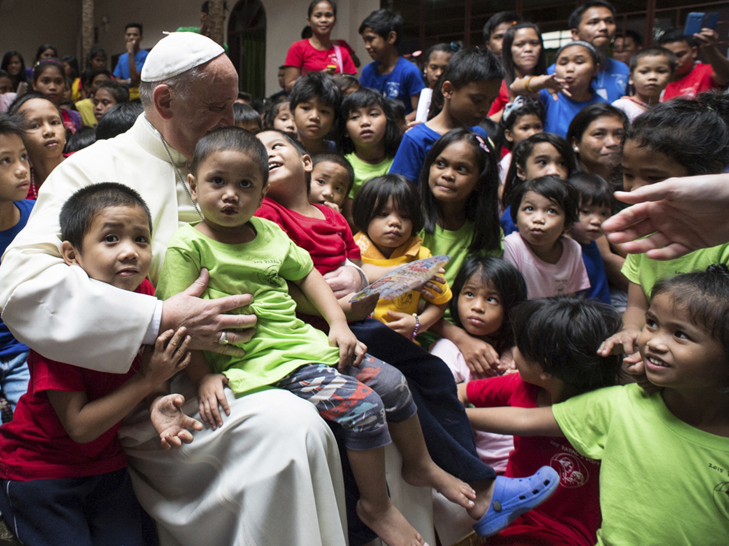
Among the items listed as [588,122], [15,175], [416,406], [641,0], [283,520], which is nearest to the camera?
[283,520]

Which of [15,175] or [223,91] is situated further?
[15,175]

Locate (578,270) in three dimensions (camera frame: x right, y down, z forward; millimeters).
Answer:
(1181, -14, 3495)

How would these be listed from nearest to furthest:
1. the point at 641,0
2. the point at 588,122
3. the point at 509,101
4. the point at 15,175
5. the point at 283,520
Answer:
the point at 283,520
the point at 15,175
the point at 588,122
the point at 509,101
the point at 641,0

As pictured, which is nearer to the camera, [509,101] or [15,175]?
[15,175]

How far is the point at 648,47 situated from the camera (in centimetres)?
507

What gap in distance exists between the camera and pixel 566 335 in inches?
91.5

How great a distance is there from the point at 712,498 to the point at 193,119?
6.79 ft

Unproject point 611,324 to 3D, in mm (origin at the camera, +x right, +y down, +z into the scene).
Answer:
(952, 201, 2437)

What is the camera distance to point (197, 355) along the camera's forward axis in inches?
78.6

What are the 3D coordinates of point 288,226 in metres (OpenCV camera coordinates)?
(-0.29, -0.18, 2.44)

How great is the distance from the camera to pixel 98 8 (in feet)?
50.8

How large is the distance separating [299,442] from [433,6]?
29.7 feet

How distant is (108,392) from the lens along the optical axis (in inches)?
75.0

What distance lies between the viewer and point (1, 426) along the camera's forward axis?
2036mm

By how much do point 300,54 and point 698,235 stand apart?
5.02 m

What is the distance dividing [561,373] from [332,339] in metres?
0.88

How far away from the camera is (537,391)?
2527 millimetres

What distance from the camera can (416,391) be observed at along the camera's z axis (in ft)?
8.08

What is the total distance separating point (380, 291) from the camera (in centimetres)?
224

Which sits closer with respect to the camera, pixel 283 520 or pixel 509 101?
pixel 283 520

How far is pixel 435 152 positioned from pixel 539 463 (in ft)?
5.64

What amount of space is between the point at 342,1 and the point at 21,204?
25.9 ft
